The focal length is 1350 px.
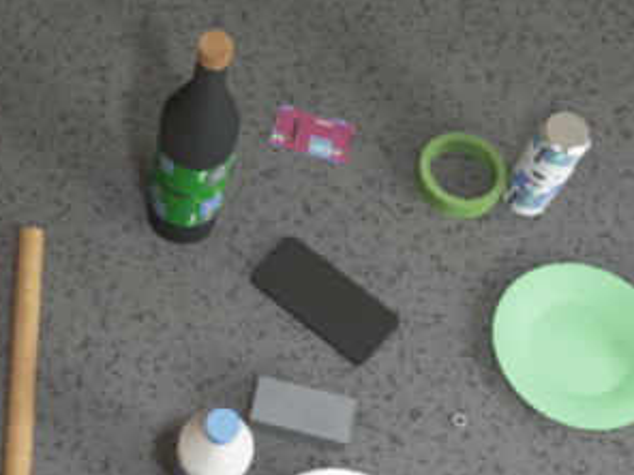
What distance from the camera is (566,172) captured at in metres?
1.44

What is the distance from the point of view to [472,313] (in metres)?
1.45

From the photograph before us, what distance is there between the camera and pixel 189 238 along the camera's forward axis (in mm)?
1411

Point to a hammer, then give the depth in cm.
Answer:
(20, 411), 127.1 cm

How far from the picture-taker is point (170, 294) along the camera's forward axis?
1390 millimetres

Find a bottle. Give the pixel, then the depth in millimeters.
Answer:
(195,148), 1258 millimeters

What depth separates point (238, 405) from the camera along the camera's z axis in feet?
4.42

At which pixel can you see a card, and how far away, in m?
[311, 133], 1.516 m
